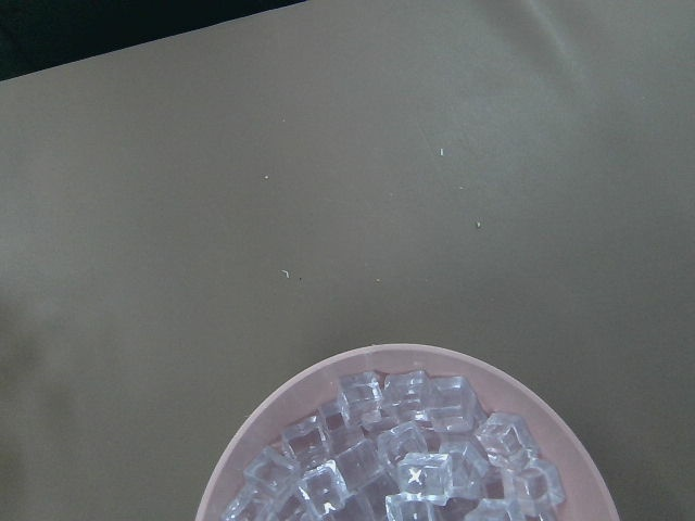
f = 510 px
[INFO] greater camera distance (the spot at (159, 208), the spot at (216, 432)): The spot at (159, 208).
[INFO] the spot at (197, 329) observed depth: 364 mm.
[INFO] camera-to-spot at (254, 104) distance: 439 mm.
